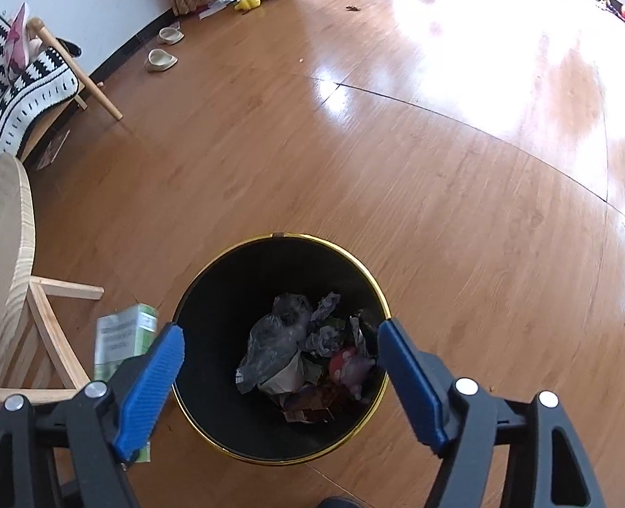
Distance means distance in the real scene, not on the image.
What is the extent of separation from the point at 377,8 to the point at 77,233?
1499 mm

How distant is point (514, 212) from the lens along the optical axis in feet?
1.850

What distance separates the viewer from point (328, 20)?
3.374 feet

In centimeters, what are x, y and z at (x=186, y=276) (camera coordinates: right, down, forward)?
(-28.8, 5.2, 67.0)

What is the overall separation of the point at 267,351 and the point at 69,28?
2.095 m

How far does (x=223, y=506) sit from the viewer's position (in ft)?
1.443

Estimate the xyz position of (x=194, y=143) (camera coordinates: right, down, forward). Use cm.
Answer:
(-35.5, -33.7, 85.6)

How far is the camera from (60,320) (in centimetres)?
70.6

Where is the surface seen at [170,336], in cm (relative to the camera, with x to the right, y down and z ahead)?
(-5.1, 3.1, 10.2)

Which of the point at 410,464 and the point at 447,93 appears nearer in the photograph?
the point at 410,464

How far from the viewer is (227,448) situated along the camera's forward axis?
0.843ft

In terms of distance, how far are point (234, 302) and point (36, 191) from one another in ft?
4.949

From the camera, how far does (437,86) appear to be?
74.6 centimetres

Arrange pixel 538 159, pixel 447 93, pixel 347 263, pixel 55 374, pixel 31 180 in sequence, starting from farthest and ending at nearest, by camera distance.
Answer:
1. pixel 31 180
2. pixel 447 93
3. pixel 538 159
4. pixel 55 374
5. pixel 347 263

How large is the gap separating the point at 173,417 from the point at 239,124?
31.26 inches

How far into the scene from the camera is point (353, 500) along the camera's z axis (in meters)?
0.417

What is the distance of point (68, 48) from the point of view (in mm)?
744

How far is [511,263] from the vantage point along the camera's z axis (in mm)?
527

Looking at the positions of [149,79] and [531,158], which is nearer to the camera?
[531,158]

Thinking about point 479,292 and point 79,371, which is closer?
point 79,371

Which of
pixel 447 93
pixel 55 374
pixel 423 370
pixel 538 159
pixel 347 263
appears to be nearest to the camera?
pixel 423 370

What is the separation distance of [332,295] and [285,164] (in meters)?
0.413

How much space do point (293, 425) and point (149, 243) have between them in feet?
1.933
